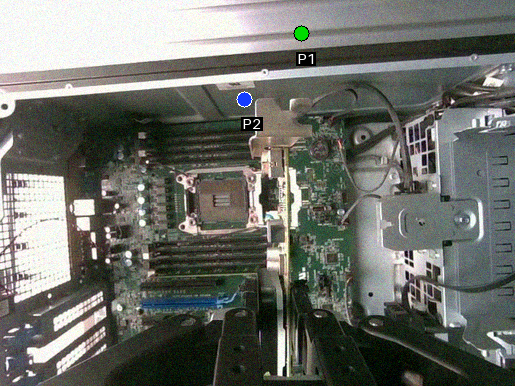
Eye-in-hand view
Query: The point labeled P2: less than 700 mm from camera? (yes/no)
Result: yes
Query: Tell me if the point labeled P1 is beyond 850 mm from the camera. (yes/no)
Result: no
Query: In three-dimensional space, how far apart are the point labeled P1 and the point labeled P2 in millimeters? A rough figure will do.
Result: 137
